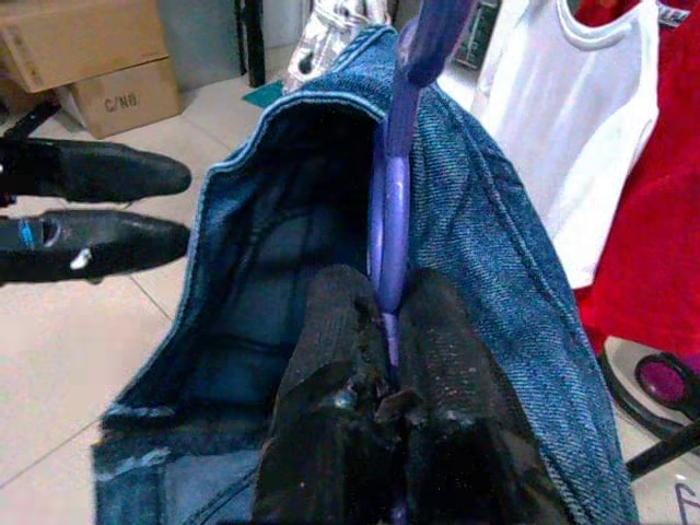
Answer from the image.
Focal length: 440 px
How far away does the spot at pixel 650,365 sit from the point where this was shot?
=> 100.8 cm
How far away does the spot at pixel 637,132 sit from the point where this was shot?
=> 33.5 cm
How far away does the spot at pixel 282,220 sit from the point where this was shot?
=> 14.4 cm
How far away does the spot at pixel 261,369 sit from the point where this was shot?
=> 15.7 cm
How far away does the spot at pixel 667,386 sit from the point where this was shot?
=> 97.5 cm
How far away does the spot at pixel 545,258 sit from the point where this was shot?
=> 10.4 cm
